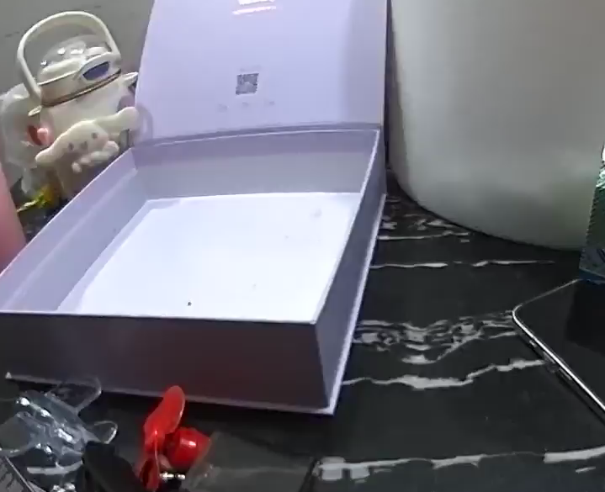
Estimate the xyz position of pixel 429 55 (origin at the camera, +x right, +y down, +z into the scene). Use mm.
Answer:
(86, -139, 345)

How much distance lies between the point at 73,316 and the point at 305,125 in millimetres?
233

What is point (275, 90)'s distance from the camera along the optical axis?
41.2 centimetres

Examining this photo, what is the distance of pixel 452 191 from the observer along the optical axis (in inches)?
14.17

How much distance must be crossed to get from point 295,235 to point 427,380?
16.1 centimetres

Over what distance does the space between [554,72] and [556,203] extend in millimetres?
88

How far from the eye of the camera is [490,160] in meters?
0.330

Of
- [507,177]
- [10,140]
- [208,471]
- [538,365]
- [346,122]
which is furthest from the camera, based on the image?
[10,140]

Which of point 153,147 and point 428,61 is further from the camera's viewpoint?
point 153,147

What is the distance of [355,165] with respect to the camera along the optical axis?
405mm

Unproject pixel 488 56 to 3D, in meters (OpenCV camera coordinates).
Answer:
(0.113, -0.125, 0.300)

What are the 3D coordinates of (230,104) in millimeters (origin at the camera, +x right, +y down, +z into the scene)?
(-60, -120, 421)

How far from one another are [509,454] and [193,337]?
155mm

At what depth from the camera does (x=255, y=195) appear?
1.432ft

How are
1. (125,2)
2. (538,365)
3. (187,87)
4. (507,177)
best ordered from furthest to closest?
1. (125,2)
2. (187,87)
3. (507,177)
4. (538,365)

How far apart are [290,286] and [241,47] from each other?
22.8 centimetres

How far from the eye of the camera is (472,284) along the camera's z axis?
12.18 inches

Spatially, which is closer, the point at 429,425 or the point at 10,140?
the point at 429,425

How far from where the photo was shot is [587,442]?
202mm

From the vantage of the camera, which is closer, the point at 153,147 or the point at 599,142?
the point at 599,142

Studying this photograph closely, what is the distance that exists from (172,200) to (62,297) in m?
0.140

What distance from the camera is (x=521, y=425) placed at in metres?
0.218

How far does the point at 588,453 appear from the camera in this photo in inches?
7.77
